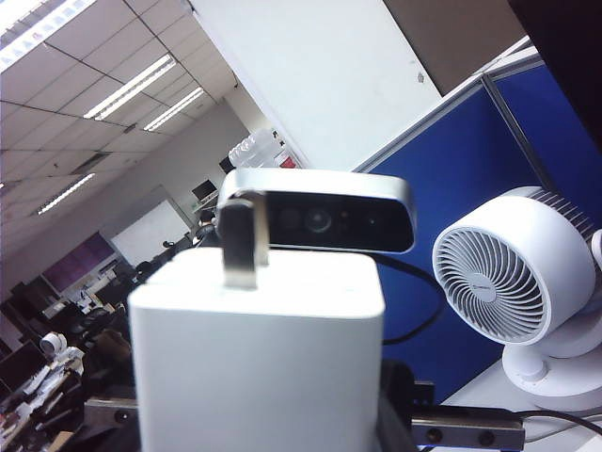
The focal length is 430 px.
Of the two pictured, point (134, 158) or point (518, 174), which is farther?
point (134, 158)

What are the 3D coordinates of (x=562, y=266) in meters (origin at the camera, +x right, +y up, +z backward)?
(0.310, -0.052, -0.522)

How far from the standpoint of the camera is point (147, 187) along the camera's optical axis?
5566 mm

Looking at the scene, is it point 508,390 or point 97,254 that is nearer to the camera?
point 508,390

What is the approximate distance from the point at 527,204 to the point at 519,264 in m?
0.085

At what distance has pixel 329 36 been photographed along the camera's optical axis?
1620 millimetres

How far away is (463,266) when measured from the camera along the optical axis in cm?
60.6

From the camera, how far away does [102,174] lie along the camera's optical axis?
5.523 m

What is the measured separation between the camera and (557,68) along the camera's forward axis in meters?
0.340

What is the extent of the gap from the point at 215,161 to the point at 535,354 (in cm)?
528.2

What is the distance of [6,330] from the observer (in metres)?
5.273

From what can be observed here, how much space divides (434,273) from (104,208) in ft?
18.571

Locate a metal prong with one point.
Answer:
(245, 240)

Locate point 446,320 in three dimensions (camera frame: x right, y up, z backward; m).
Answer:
(0.240, -0.165, -0.736)

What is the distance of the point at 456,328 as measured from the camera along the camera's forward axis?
2.406 feet

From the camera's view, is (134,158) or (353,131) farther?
(134,158)

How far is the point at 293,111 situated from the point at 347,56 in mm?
290

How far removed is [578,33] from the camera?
1.000ft
